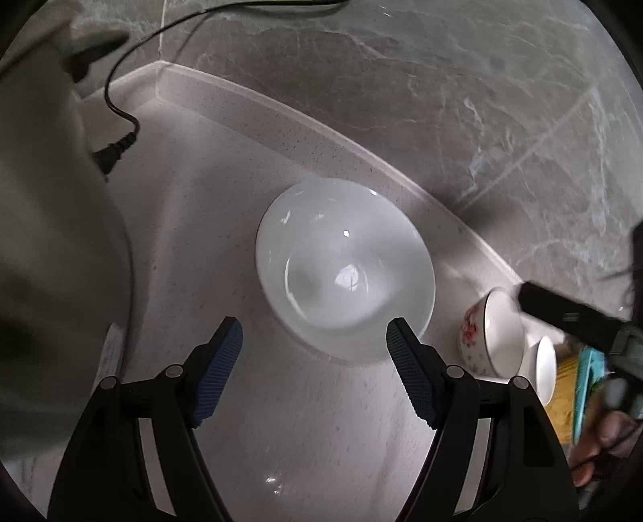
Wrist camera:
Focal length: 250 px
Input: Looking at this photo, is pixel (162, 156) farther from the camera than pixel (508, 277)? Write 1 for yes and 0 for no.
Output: 0
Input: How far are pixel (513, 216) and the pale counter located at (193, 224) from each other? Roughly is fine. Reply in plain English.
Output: roughly 335mm
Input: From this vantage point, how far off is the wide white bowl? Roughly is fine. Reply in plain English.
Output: 228mm or so.
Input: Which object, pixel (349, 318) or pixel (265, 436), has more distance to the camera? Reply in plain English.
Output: The farther one is pixel (349, 318).
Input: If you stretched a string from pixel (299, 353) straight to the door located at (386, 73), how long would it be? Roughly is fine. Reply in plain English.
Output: The camera can't see the door from here.
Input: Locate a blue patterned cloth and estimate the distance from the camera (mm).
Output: I don't see a blue patterned cloth.
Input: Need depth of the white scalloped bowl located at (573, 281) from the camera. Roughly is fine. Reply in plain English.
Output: The camera can't see the white scalloped bowl from here.
